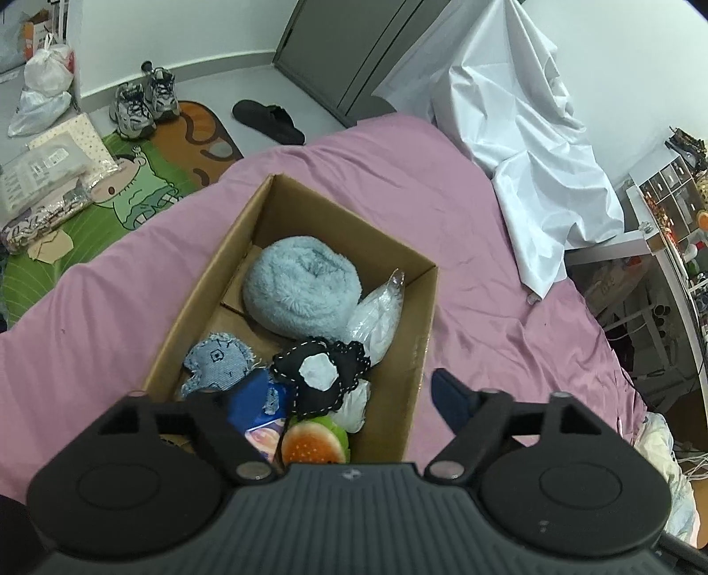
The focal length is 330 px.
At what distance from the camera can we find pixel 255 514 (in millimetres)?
47

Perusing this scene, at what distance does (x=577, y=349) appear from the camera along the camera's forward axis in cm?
46.1

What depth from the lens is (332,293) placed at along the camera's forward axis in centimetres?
23.2

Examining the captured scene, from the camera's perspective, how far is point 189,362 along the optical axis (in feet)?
0.658

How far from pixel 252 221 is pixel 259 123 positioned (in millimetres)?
916

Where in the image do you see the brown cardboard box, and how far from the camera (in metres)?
(412,354), 0.223 metres

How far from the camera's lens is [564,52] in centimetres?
59.1

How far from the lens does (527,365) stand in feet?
1.277

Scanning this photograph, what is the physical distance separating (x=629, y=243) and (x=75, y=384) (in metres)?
0.846

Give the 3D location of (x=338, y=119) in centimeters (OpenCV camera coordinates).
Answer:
(-5.2, -71.5, 120.6)

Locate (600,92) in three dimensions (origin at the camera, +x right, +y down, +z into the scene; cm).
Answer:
(70.6, -57.7, 59.4)

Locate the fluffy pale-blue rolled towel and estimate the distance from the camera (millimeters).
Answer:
(302, 292), 219 millimeters

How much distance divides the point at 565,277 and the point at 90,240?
3.355ft

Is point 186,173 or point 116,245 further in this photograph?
point 186,173

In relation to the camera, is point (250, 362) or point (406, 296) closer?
point (250, 362)

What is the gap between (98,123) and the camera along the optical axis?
70.7cm

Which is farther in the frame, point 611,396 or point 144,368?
point 611,396

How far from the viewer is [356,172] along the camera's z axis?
39.6 centimetres

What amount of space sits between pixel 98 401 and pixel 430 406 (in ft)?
0.956
